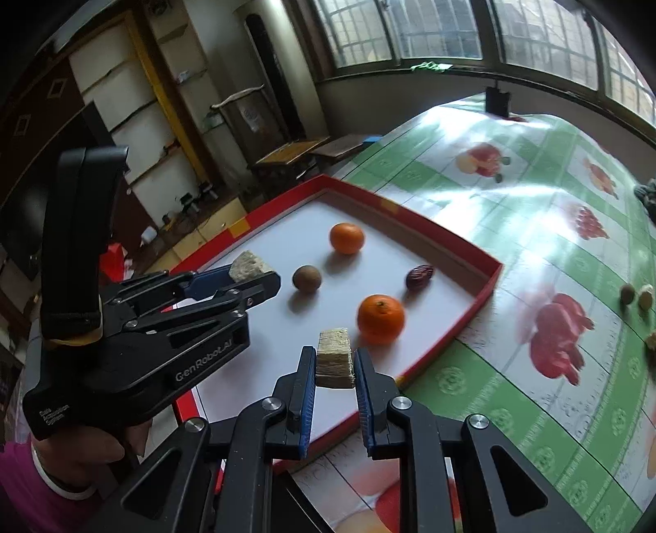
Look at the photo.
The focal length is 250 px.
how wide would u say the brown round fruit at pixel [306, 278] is Approximately 2.3 cm
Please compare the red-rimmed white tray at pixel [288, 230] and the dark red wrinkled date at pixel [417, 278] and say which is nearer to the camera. The dark red wrinkled date
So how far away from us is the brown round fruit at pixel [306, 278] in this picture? Approximately 21.1 cm
